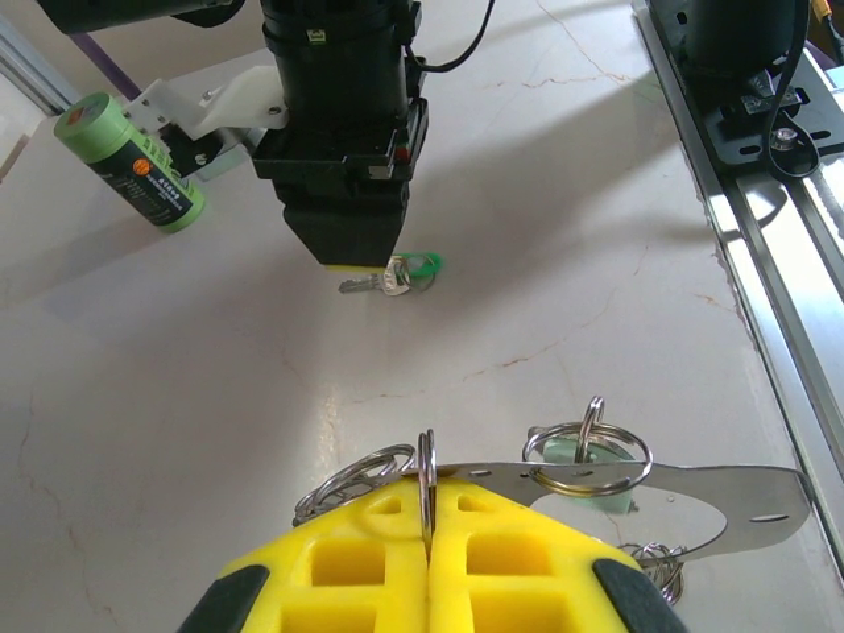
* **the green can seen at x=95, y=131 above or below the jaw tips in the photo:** above
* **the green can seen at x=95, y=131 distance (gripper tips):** 39 centimeters
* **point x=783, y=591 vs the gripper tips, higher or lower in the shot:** lower
